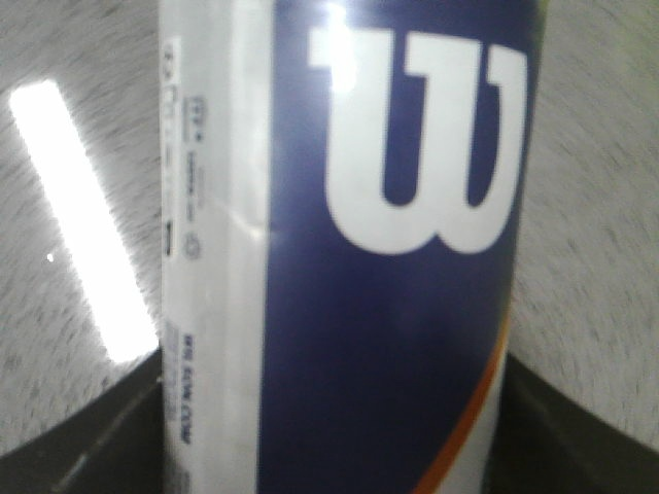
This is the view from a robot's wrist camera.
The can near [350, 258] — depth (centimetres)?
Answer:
6.6 centimetres
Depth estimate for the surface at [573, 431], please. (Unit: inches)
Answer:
2.8 inches
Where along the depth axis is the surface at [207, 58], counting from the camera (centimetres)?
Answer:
6.5 centimetres
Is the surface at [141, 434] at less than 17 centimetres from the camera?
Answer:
yes
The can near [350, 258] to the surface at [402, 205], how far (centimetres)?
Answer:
1.0 centimetres
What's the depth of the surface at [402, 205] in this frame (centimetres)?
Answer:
6.7 centimetres
